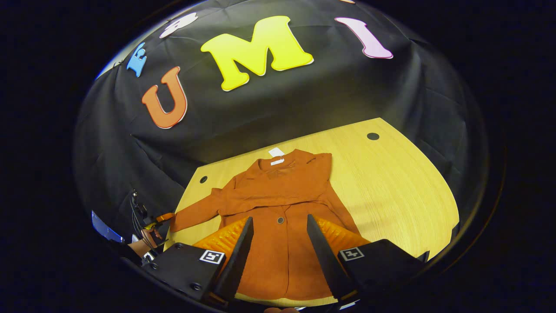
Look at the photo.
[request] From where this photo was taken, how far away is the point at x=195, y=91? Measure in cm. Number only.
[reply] 44.4
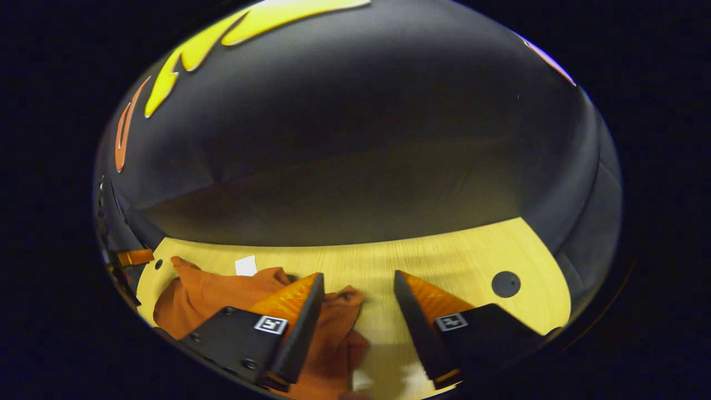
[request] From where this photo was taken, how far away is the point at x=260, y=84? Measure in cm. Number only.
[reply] 12.4
